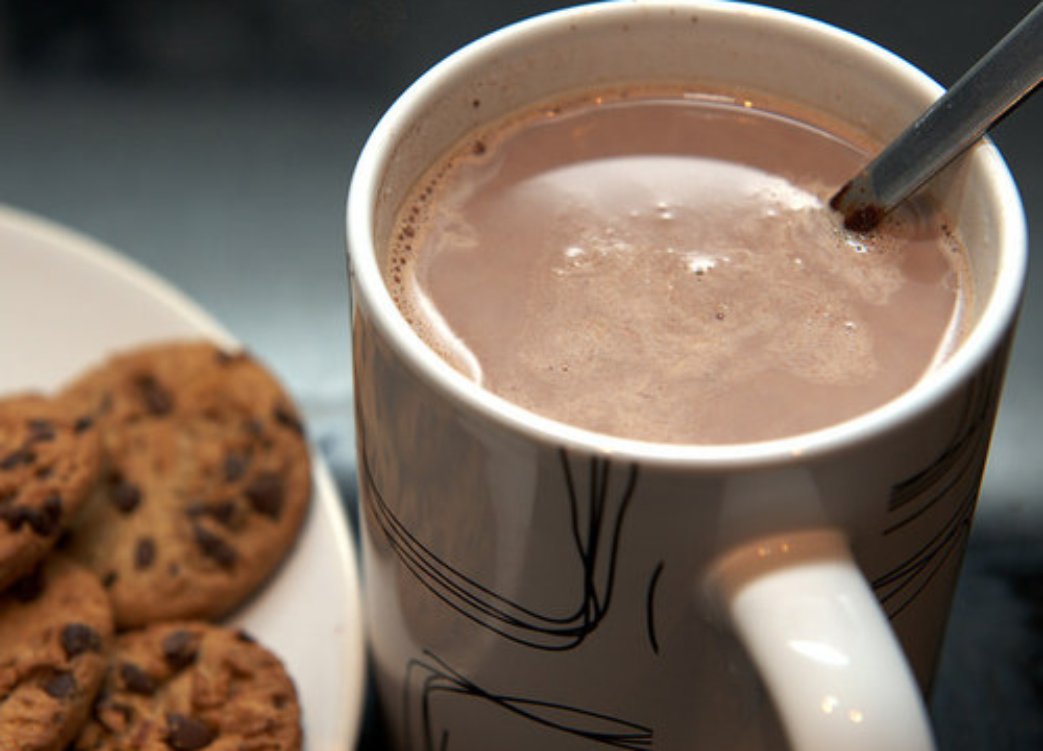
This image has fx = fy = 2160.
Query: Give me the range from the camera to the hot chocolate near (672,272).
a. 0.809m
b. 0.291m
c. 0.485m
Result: b
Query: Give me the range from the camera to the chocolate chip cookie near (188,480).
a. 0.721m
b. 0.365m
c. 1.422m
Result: b
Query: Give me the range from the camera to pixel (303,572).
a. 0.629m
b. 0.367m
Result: b
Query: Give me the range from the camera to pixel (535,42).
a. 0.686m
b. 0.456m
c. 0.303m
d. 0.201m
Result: c
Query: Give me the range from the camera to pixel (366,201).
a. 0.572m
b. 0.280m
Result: b
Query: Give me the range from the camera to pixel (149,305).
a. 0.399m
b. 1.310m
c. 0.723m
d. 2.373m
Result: a
